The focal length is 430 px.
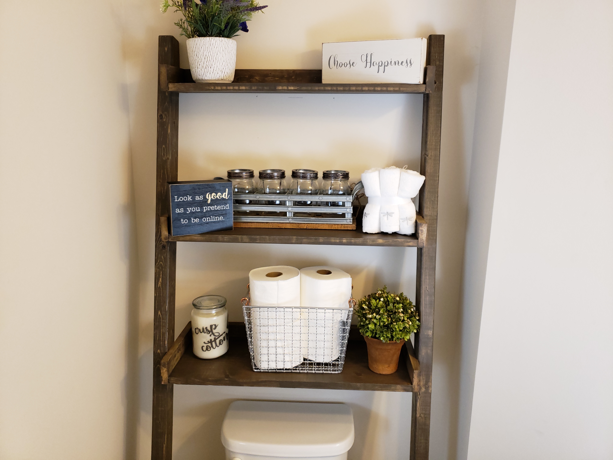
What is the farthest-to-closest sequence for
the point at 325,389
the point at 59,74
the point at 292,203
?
the point at 325,389 > the point at 292,203 > the point at 59,74

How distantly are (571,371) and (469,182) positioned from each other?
571 millimetres

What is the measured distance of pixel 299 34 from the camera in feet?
4.10

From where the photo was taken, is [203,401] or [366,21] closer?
[366,21]

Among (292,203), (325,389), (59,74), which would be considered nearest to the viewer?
(59,74)

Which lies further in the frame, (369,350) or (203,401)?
(203,401)

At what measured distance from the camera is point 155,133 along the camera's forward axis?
133 centimetres

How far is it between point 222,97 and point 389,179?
0.57m

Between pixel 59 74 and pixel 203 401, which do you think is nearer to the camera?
pixel 59 74

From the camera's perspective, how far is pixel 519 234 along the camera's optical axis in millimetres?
1084

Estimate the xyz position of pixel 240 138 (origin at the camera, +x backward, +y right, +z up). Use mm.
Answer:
(-1307, -199, 277)

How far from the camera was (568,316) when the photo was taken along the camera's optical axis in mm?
1087

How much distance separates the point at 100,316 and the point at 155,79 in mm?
703

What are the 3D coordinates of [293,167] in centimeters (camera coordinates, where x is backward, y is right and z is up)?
(-131, -4, 19)

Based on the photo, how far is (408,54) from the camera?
1089 millimetres

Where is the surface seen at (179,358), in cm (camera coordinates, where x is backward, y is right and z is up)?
(-124, -36, -37)

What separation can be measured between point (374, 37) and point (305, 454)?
1198 millimetres

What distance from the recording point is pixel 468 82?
1244 millimetres

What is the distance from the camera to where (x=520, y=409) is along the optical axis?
3.78 ft

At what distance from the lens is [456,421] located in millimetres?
1348

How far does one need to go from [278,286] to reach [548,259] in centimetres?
68

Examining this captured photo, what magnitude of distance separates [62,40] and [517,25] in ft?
3.42

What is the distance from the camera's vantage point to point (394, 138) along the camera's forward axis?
1279 millimetres
